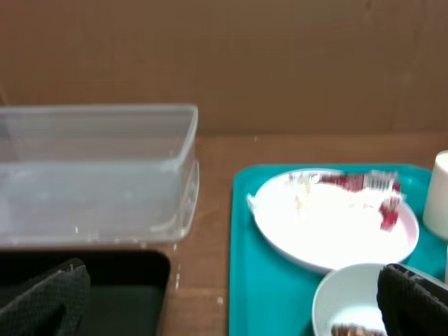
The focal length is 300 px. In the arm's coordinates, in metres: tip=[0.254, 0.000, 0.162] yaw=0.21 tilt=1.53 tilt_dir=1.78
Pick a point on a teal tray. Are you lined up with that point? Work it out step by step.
Teal tray: at (273, 285)
Going straight down, the gripper lands: below the image
Offset right in the image ≈ 0.040 m
Offset up in the image ≈ 0.138 m
Image right, in the arm's axes = (cos(yaw), sin(yaw)) = (cos(0.21), sin(0.21)) = (0.978, 0.208)
Image up, in the arm's axes = (-sin(yaw), cos(yaw)) = (-0.208, 0.978)
Move = offset right × image right + offset up × image up = 0.040 × (0.978, 0.208) + 0.138 × (-0.208, 0.978) = (0.010, 0.143) m
Goal = tip + move = (0.254, 0.000) + (0.010, 0.143) = (0.264, 0.143) m
Distance to move = √(0.010² + 0.143²) = 0.143 m
Lined up (within 0.02 m)? 0.143 ≥ 0.02, so no
